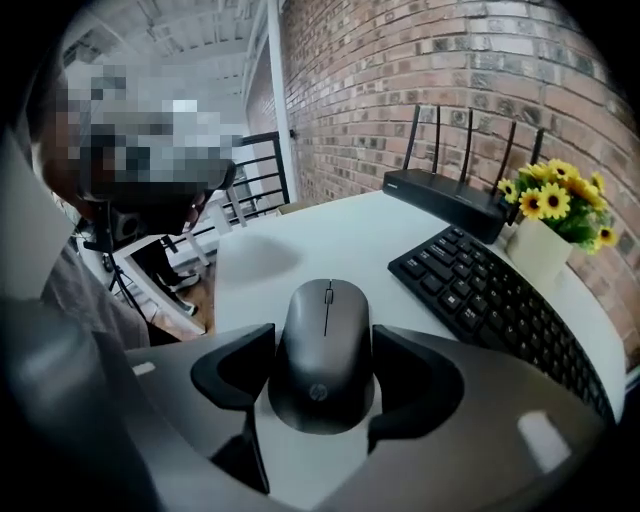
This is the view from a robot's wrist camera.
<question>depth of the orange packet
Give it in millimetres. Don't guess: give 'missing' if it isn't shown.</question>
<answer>missing</answer>
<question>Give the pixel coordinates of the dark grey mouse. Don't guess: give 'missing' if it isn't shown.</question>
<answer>(324, 351)</answer>
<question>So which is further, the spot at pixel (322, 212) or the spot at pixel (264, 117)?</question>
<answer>The spot at pixel (264, 117)</answer>
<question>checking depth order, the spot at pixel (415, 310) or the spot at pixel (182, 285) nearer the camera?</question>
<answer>The spot at pixel (415, 310)</answer>
